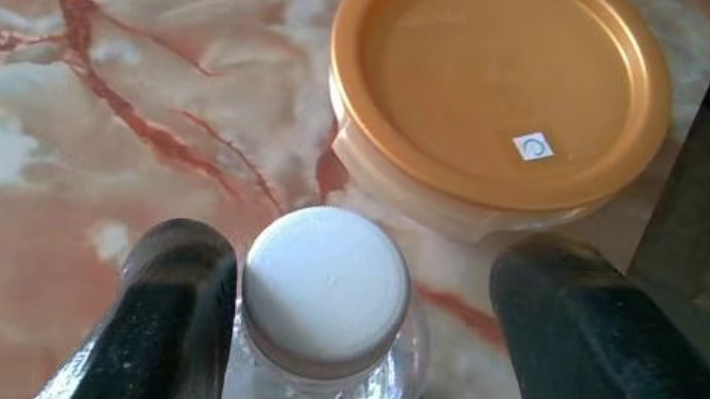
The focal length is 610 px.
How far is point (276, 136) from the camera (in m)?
0.268
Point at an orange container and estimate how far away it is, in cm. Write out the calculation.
Position in the image: (499, 77)
Edge pixels: (331, 99), (668, 73)
Size in pixels = sqrt((668 - 331)^2 + (99 - 73)^2) = 338 px
Real size ≈ 13.0 cm
Depth = focal length * real size / size in pixels = 610 * 13.0 / 338 = 23.5 cm
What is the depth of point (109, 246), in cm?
24.0
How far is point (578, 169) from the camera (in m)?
0.212
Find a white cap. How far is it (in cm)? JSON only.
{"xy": [326, 288], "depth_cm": 9.9}
